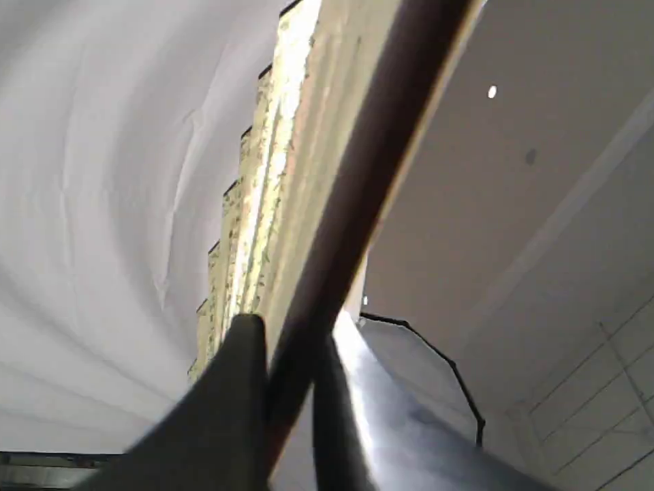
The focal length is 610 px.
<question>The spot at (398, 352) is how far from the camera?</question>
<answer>That's 2513mm.</answer>
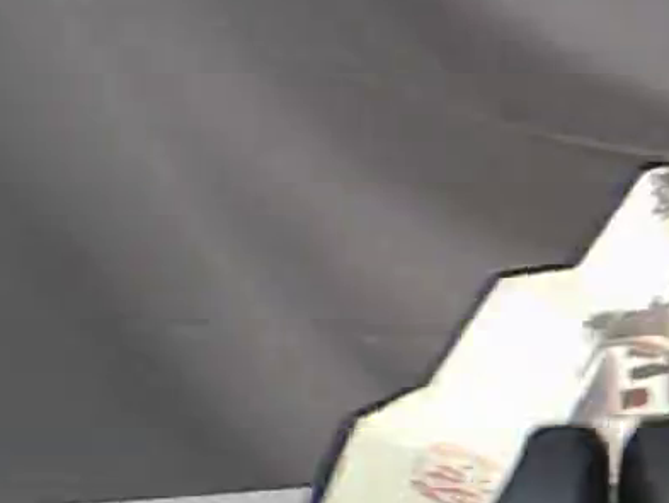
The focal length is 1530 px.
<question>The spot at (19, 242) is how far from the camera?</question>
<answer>That's 1372mm.</answer>
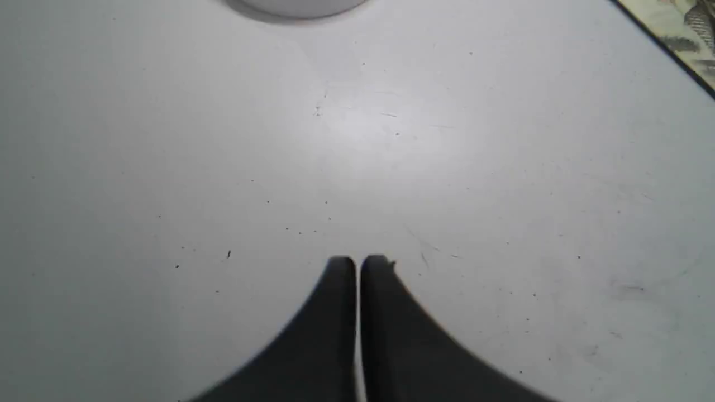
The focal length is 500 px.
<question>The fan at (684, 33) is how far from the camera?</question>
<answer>That's 353mm.</answer>
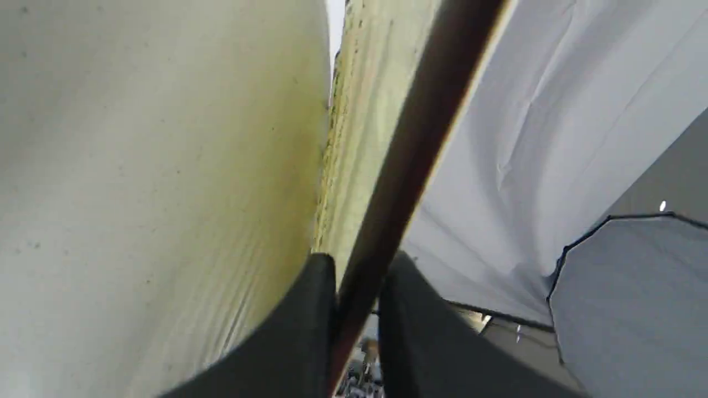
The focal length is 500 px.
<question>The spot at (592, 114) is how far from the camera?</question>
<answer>That's 1452mm.</answer>
